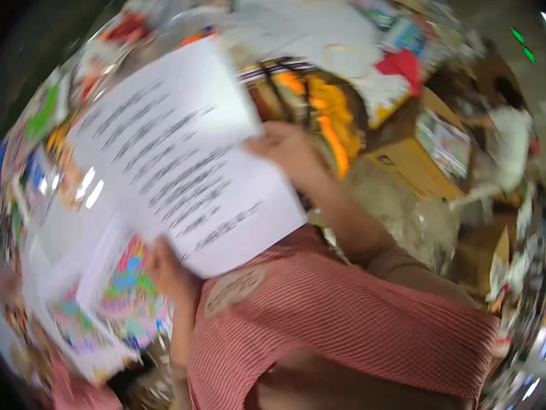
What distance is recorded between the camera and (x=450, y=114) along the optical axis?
46.68 inches

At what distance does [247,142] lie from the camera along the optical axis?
25.7 cm

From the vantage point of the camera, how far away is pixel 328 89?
1.795ft

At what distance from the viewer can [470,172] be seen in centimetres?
111.2

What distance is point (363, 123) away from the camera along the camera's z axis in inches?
24.77

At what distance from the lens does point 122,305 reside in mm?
536

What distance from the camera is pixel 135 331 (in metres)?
0.532

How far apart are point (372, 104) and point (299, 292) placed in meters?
0.718

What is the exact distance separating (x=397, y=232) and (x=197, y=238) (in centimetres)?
176.1

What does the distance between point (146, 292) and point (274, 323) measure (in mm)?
565

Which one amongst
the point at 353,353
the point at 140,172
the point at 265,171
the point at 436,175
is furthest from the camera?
the point at 436,175

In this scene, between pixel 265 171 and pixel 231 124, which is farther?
pixel 265 171

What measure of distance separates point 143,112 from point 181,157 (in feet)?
0.245

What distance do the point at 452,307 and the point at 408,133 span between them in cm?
137.0

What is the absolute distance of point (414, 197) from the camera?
1497 mm

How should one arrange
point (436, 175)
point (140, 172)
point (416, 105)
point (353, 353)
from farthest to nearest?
point (436, 175) → point (416, 105) → point (140, 172) → point (353, 353)

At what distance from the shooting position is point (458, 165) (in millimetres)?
1096

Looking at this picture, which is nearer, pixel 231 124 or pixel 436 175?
pixel 231 124

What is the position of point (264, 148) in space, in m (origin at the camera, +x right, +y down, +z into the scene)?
(-0.012, -0.073, 0.264)

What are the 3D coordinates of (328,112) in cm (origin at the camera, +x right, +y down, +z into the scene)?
(16.1, -27.6, 57.0)

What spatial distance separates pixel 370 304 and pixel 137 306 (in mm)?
714

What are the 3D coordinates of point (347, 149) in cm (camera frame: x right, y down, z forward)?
(23.9, -17.9, 63.2)

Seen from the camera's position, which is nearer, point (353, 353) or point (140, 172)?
point (353, 353)
